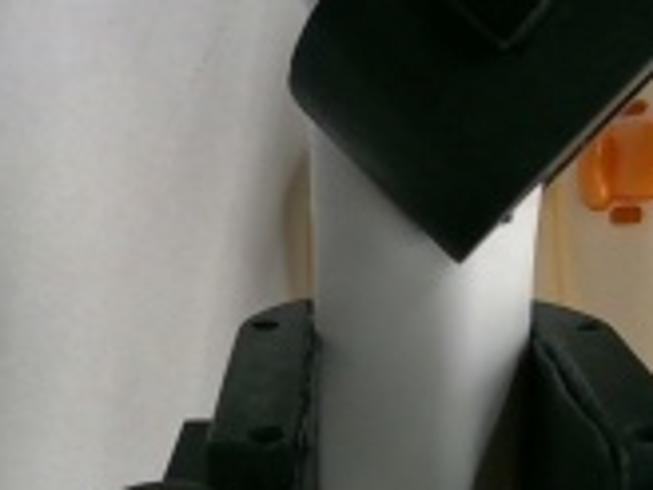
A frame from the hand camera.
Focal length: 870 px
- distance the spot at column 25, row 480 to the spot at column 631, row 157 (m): 0.13
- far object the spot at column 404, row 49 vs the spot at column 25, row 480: spot at column 25, row 480
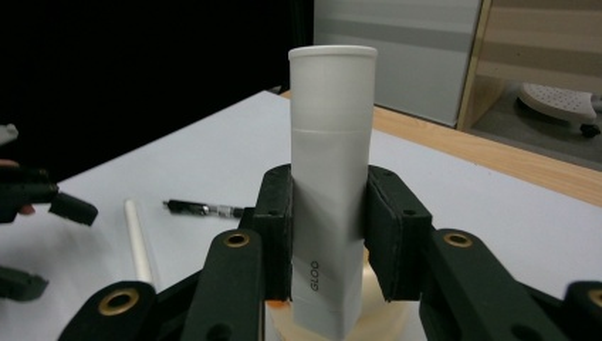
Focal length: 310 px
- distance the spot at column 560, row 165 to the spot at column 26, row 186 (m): 0.58
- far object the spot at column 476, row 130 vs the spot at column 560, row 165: spot at column 476, row 130
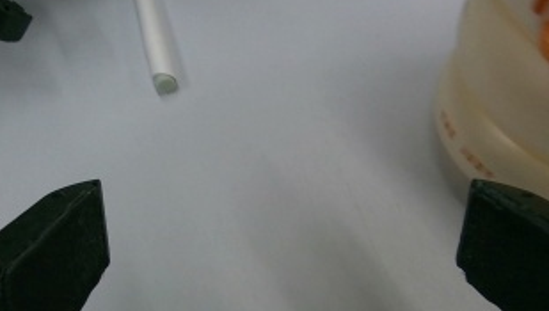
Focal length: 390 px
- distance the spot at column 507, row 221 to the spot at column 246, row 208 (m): 0.10
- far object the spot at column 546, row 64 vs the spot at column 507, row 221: spot at column 546, row 64
